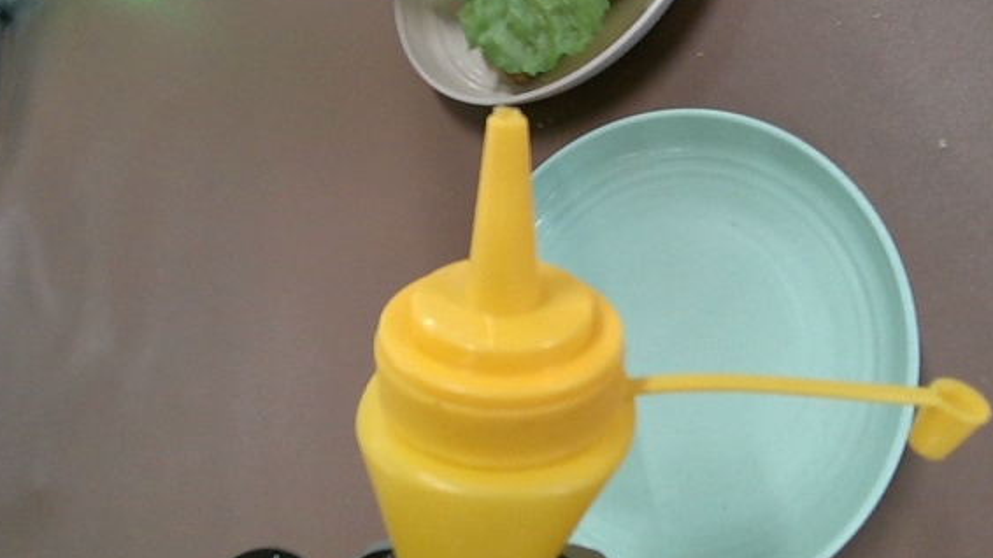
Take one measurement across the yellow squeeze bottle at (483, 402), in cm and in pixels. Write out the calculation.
Physical span ≈ 4.0 cm
Opposite edges: (376, 344), (613, 473)
Span in the image = sqrt((613 - 376)^2 + (473 - 344)^2) = 270 px
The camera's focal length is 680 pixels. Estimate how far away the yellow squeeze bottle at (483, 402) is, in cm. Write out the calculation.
Depth = focal length * physical span / span in the image = 680 * 4.0 / 270 = 10.1 cm
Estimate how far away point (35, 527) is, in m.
0.561
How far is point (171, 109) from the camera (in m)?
0.581
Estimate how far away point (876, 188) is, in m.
0.261
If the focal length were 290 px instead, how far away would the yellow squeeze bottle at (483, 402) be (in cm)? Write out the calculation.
Depth = focal length * physical span / span in the image = 290 * 4.0 / 270 = 4.3 cm
